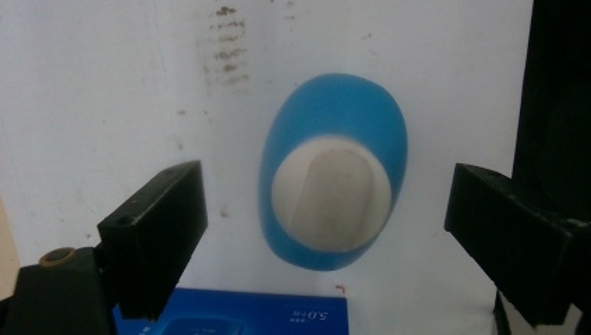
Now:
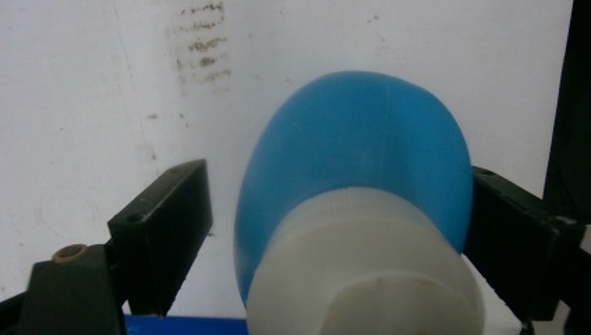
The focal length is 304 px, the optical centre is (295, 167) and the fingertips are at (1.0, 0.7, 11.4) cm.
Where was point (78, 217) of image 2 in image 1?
[113, 198]
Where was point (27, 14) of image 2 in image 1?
[84, 27]
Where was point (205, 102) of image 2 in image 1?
[226, 102]
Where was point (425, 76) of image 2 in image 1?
[409, 84]
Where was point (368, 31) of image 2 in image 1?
[363, 46]
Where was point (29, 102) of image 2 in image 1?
[79, 98]
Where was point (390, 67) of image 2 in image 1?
[381, 76]
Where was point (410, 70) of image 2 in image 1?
[396, 79]
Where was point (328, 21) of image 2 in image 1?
[330, 37]
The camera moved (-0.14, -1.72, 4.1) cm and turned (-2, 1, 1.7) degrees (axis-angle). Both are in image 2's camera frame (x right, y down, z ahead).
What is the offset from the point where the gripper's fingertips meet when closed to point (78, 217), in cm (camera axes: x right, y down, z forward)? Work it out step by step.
In image 1: (113, 198)
Lens distortion: small
Without the rotation = (113, 198) rotated by (2, -1, -1.7) degrees = (107, 193)
Shift in x = 107 - 78 = 29 px
Pixels from centre = 107 - 295 = -188 px
Depth = (focal length * move right - pixels from centre * move ahead) / shift = (304 * (-0.14) - (-188) * 4.1) / 29 = (-42.56 - (-770.8)) / 29 = 728.24 / 29 = 25.1 cm
Right of the camera: about -18.1 cm
Down from the camera: about 4.1 cm
From the fingertips = (right, down, depth) - fingertips = (-18.1, 4.1, 25.1) - (1.0, 0.7, 11.4) = (-19.1, 3.4, 13.7) cm
Between the fingers? no
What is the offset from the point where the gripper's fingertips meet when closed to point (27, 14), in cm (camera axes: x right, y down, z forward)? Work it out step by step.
In image 1: (84, 27)
Lens distortion: small
Without the rotation = (84, 27) rotated by (2, -1, -1.7) degrees = (68, 19)
Shift in x = 68 - 27 = 41 px
Pixels from centre = 68 - 295 = -227 px
Depth = (focal length * move right - pixels from centre * move ahead) / shift = (304 * (-0.14) - (-227) * 4.1) / 41 = (-42.56 - (-930.7)) / 41 = 888.14 / 41 = 21.7 cm
Right of the camera: about -19.3 cm
Down from the camera: about -11.0 cm
From the fingertips = (right, down, depth) - fingertips = (-19.3, -11.0, 21.7) - (1.0, 0.7, 11.4) = (-20.3, -11.7, 10.3) cm
Between the fingers? no
